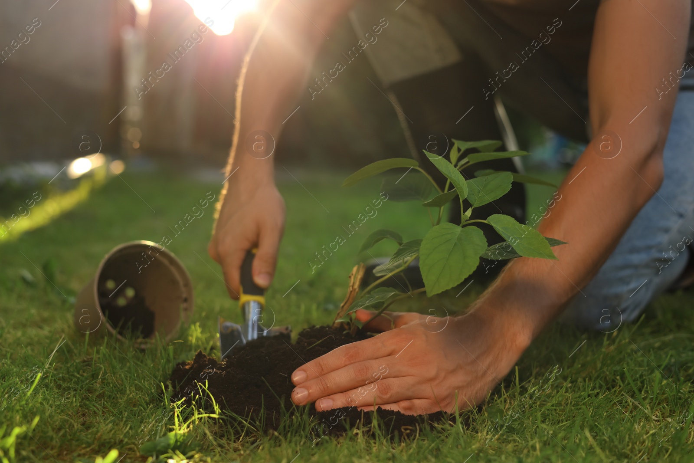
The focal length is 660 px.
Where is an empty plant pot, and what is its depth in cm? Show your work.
Position in the image: (137, 293)
Edges: (76, 312), (189, 278)
Span in the image = √((189 - 76)² + (312 - 278)²) = 118 px
True span ≈ 13.0 cm
Distance from the camera = focal length × true span / span in the image = 660 × 13.0 / 118 = 72.7 cm
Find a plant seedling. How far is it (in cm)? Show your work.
Position in the image: (443, 237)
Edges: (333, 323), (527, 154)
Span in the image = √((527 - 333)² + (323 - 154)²) = 257 px
True span ≈ 20.8 cm
Distance from the camera = focal length × true span / span in the image = 660 × 20.8 / 257 = 53.4 cm
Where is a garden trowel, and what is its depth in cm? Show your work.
Position in the image: (250, 314)
Edges: (227, 356), (254, 249)
Span in the image = √((254 - 227)² + (356 - 249)²) = 110 px
True span ≈ 10.9 cm
Distance from the camera = focal length × true span / span in the image = 660 × 10.9 / 110 = 65.4 cm
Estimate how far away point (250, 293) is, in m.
0.652
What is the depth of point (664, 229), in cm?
80.5
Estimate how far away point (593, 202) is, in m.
0.575
